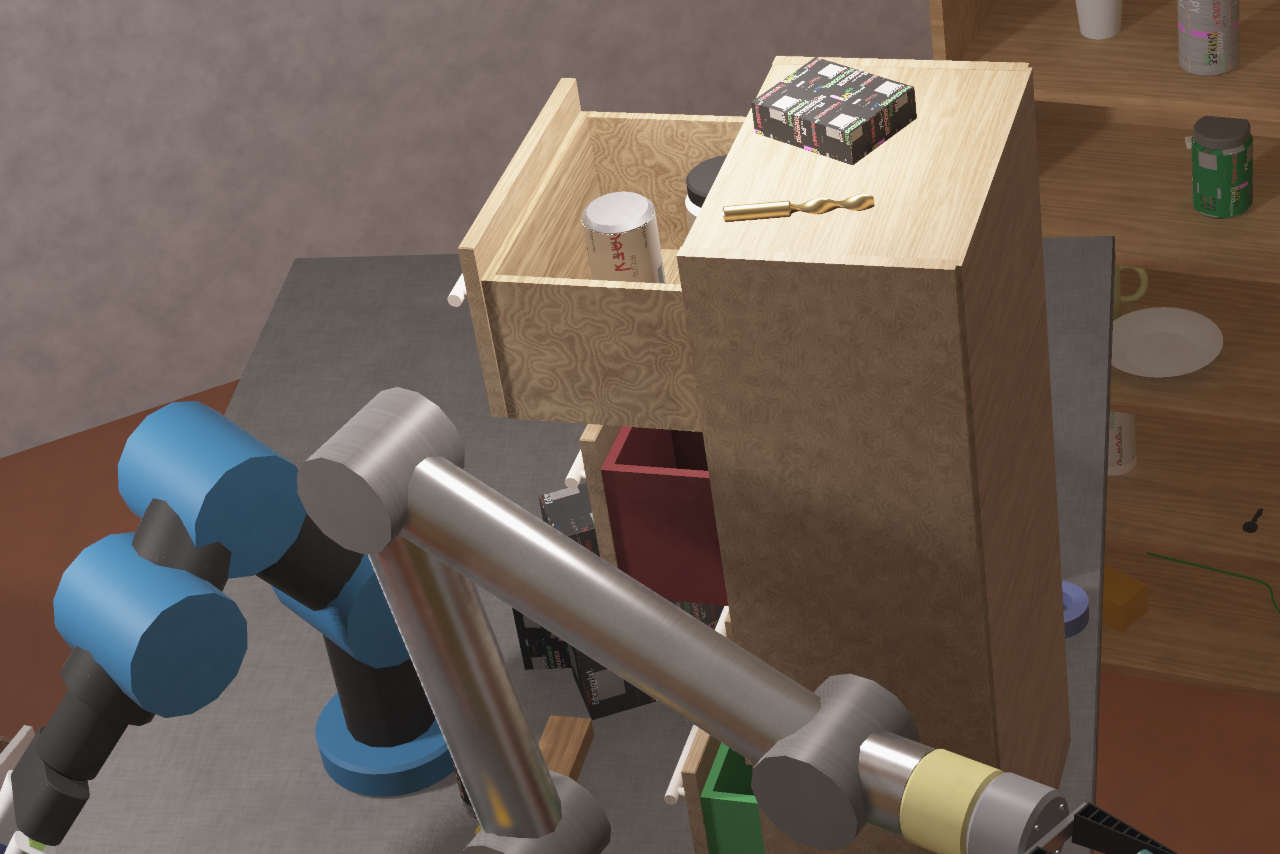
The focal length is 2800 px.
Query: Tell me the distance from the viewpoint to the box @ (834, 110). I need it in m. Leave out the unit.
Result: 1.98
Query: quick check: point (909, 156) or point (1069, 589) closer to cam?
Result: point (909, 156)
Query: the depth at point (376, 743)? I need it in m. Leave out the unit.
Result: 2.49
Query: Distance from camera to point (398, 243): does it exceed 10 metres? Write 1 for yes and 0 for no.
Result: 0
